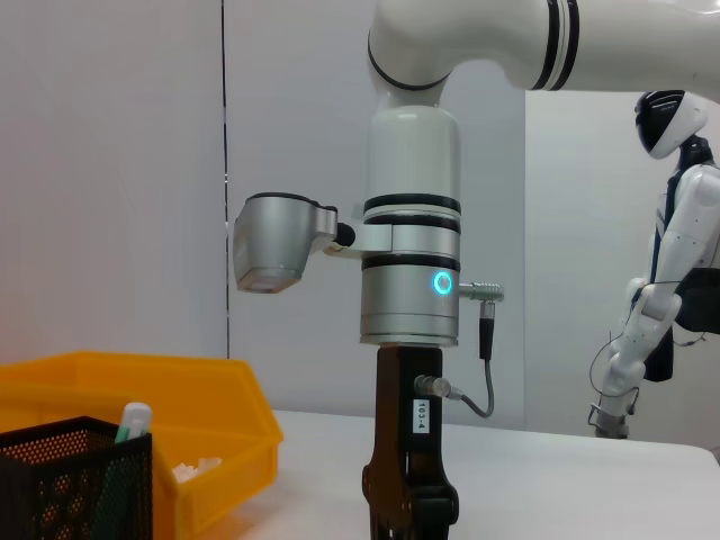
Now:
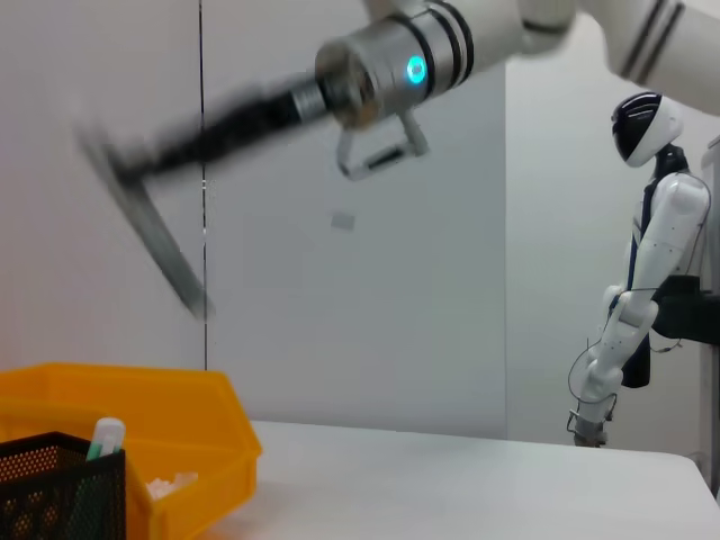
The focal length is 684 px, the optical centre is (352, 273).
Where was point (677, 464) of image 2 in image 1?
[699, 458]
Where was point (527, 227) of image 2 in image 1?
[548, 220]
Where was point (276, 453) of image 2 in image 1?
[296, 442]
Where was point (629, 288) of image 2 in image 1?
[652, 281]
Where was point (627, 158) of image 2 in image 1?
[650, 149]
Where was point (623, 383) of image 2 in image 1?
[646, 376]
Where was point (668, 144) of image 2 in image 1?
[693, 135]
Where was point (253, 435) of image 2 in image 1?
[275, 423]
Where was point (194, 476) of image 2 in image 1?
[217, 461]
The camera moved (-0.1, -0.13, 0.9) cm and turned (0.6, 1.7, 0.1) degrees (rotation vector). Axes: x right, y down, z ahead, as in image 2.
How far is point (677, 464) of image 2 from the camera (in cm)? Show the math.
Match in image 1: (699, 458)
Lens distortion: small
With the camera's turn undone = (699, 458) rotated by (-0.6, -1.7, -0.1) degrees = (675, 462)
Parallax in x = 675 − 677 = -2 px, too small to triangulate
Estimated depth ≈ 70.5 cm
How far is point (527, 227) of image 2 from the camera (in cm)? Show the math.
Match in image 1: (548, 220)
Lens distortion: small
With the camera's turn undone = (548, 220) rotated by (-0.6, -1.7, -0.1) degrees = (526, 227)
Parallax in x = 526 − 527 = -1 px, too small to triangulate
Estimated depth ≈ 236.6 cm
